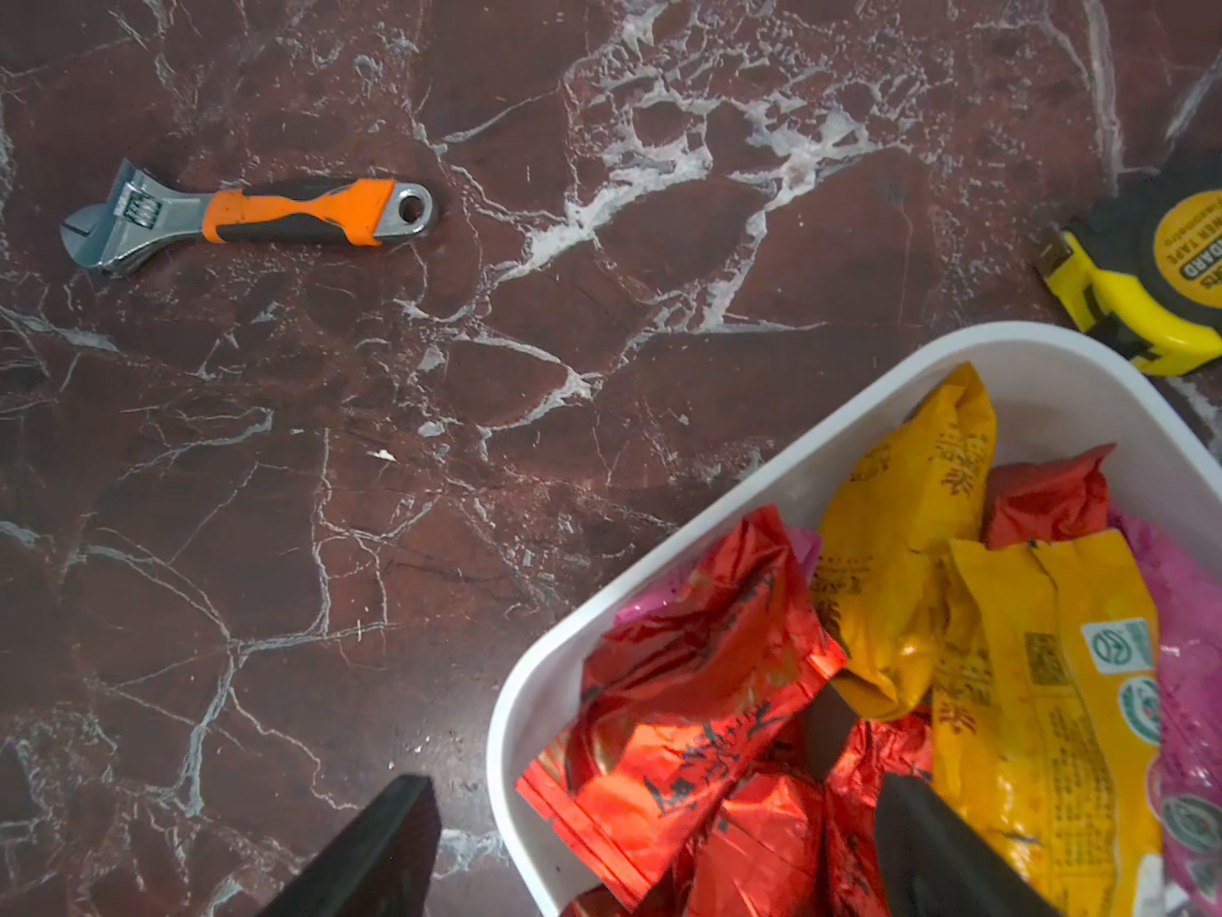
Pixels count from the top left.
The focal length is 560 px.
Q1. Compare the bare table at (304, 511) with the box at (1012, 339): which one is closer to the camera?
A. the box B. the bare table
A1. A

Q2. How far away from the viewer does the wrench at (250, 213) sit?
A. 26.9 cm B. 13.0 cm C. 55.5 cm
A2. A

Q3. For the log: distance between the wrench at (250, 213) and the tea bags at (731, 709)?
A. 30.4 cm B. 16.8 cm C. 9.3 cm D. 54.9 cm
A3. A

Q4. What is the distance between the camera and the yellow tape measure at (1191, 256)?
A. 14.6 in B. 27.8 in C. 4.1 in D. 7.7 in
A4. D

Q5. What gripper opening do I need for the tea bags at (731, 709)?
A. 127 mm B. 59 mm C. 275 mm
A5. B

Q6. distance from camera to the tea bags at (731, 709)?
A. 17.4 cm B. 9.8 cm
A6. A

